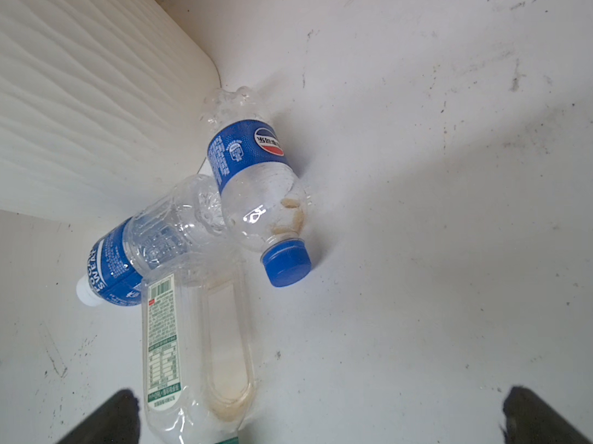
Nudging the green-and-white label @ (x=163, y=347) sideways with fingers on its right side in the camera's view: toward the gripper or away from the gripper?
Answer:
Away from the gripper
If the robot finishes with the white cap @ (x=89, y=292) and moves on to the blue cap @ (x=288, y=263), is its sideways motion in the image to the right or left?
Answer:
Right
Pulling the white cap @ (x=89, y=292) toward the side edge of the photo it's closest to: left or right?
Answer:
Left
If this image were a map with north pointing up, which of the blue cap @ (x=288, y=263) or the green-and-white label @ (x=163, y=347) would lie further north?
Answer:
The blue cap
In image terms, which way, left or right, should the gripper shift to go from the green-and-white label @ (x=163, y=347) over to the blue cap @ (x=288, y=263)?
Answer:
Right
